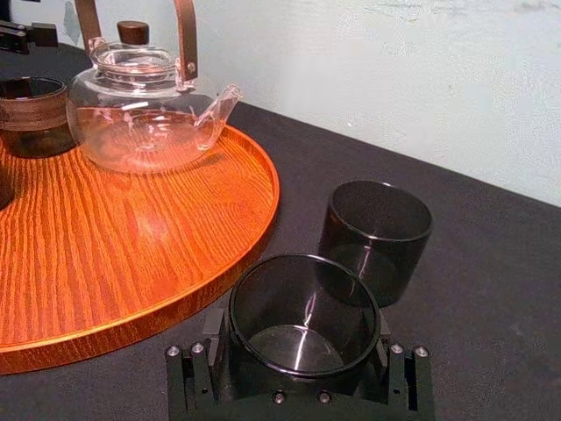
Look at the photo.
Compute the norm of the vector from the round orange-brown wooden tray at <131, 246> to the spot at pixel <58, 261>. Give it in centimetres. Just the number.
4.7
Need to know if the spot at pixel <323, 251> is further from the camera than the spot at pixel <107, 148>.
no
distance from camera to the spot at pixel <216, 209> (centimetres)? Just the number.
29.5
